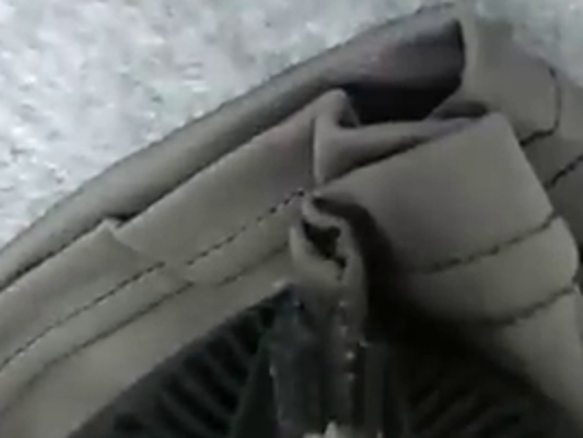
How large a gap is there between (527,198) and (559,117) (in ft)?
0.033

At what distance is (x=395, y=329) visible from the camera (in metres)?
0.119

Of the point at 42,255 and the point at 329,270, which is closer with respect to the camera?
the point at 329,270

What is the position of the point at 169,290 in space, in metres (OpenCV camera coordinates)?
(-0.017, 0.010, 0.140)

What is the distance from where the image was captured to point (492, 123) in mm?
101

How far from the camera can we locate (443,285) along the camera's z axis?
0.113m

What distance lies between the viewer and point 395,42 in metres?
0.107

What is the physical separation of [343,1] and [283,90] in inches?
0.52

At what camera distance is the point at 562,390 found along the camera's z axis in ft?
0.369

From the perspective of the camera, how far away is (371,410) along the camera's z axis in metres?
0.113

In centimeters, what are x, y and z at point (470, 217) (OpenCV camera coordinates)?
(1.9, 0.0, 10.7)

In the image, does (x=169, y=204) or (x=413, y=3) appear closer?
(x=413, y=3)

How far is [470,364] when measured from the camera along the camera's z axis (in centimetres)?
11.2

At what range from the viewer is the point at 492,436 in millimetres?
100

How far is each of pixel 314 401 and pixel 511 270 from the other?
2.8cm

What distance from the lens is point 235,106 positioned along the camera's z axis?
12.0 centimetres

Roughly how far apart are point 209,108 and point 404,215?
0.030 m

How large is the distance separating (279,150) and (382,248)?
17 millimetres

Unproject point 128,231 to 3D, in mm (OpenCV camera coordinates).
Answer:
(-21, 1, 132)

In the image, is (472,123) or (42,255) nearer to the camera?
(472,123)

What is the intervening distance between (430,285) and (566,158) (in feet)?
0.069
